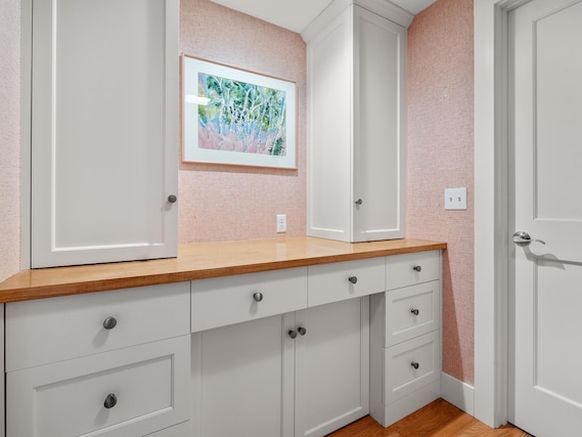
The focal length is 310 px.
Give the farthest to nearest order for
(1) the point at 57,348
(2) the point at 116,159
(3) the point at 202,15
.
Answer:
(3) the point at 202,15 → (2) the point at 116,159 → (1) the point at 57,348

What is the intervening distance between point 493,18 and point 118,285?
1.97m

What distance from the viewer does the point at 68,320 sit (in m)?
0.84

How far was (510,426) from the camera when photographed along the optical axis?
1547 millimetres

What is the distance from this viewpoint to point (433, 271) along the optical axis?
1.73 metres

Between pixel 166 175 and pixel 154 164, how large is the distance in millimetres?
60

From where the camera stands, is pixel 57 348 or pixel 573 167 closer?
pixel 57 348

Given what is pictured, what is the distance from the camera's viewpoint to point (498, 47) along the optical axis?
1507mm

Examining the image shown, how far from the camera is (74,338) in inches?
33.4

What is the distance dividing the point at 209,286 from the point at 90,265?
44 centimetres

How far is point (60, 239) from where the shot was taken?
1047 mm

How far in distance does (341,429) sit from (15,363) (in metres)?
1.37

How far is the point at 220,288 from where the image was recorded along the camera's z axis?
108 centimetres

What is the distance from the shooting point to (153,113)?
1.20 metres

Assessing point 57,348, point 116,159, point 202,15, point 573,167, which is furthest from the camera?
point 202,15

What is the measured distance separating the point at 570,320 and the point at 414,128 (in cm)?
123

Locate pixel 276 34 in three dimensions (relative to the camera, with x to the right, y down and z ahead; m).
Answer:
(-0.09, -1.17, 1.95)

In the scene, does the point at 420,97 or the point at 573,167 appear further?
the point at 420,97

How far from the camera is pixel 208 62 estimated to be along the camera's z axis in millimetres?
1697

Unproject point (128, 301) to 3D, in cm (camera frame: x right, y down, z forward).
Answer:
(-50, 25, 92)

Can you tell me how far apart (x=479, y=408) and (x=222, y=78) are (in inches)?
87.6

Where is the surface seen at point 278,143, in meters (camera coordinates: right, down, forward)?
(-0.08, -0.48, 1.95)

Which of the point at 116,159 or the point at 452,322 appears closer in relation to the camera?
the point at 116,159
